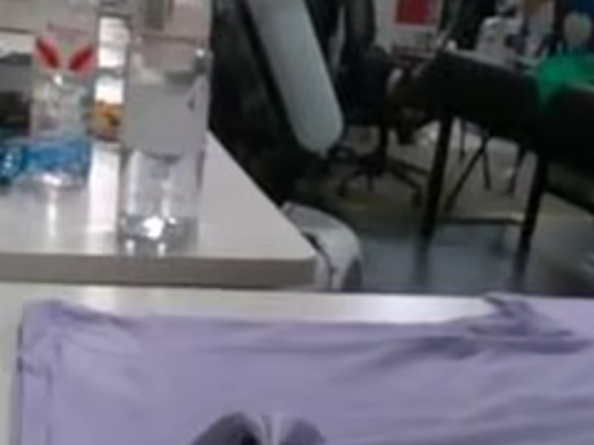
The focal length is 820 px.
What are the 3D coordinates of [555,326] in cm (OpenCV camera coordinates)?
(17.3, 7.1, 56.2)

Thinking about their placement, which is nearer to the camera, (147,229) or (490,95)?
(147,229)

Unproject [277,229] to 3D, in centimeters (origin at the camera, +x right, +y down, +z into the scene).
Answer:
(-1.8, 0.7, 69.9)

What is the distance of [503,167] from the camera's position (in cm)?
425.5

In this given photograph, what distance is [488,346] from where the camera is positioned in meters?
0.52

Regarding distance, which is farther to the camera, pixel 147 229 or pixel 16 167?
pixel 16 167

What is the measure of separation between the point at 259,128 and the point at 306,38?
0.46m

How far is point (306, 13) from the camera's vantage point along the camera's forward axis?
2125mm

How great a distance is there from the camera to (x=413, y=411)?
0.44 meters

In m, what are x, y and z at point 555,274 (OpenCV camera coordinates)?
(0.965, 0.199, 3.154)

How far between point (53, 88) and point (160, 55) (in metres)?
0.18

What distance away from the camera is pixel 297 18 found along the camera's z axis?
2.11 m

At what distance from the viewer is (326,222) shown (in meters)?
2.61

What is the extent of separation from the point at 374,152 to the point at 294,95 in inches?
71.12

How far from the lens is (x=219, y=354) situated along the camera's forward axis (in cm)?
47.3

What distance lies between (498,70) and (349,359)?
7.809 ft

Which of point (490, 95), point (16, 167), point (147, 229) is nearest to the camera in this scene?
point (147, 229)

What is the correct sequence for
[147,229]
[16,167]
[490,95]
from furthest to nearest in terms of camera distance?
[490,95] → [16,167] → [147,229]

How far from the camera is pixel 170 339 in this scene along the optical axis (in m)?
0.49

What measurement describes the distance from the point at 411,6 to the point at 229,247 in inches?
191.92

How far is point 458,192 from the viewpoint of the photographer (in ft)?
12.76

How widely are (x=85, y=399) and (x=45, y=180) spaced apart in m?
0.40
